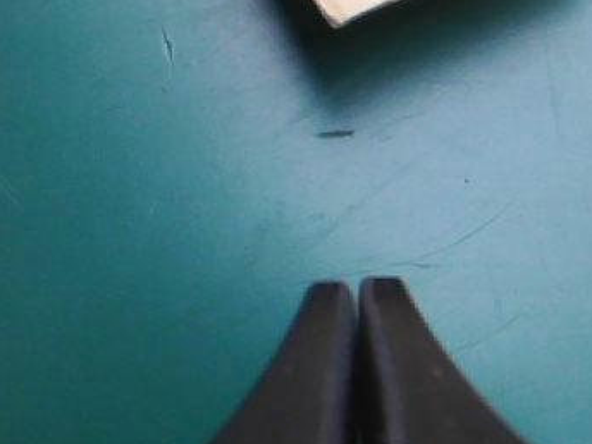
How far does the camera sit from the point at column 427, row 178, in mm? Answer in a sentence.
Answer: From where the picture was taken, the point at column 427, row 178 is about 218 mm away.
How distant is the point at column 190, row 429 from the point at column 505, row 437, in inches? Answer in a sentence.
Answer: From the point at column 505, row 437 to the point at column 190, row 429 it is 5.6 in.
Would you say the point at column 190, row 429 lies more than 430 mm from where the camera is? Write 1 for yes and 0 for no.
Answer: 0
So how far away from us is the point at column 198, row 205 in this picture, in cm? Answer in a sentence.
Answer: Along the camera's viewing axis, the point at column 198, row 205 is 21.6 cm out.
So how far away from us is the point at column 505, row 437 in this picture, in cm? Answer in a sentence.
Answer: Seen from the camera, the point at column 505, row 437 lies at a depth of 8.0 cm.
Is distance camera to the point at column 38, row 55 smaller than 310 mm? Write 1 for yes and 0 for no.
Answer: 1
